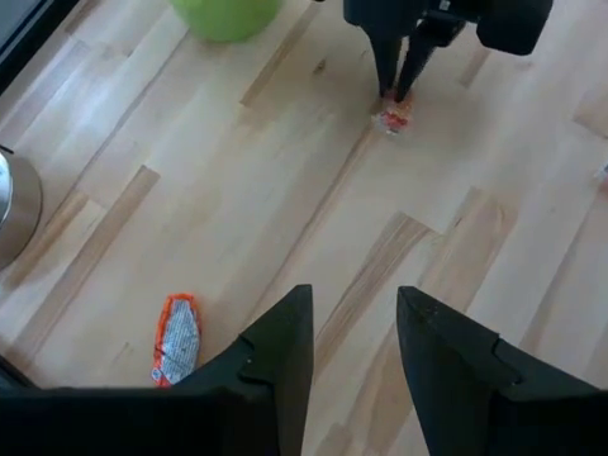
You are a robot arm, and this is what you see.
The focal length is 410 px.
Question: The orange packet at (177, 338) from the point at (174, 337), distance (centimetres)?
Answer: 0.3 cm

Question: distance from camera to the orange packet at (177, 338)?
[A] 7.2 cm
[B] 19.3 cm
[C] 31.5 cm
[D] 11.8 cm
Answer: [C]

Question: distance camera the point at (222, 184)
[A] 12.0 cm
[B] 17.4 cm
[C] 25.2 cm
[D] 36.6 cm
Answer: [D]

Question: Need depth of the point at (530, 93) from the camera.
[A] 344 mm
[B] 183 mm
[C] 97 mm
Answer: [A]

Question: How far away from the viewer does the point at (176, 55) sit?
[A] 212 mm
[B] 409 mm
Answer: [B]

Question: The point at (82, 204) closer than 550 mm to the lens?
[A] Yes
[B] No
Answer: [A]

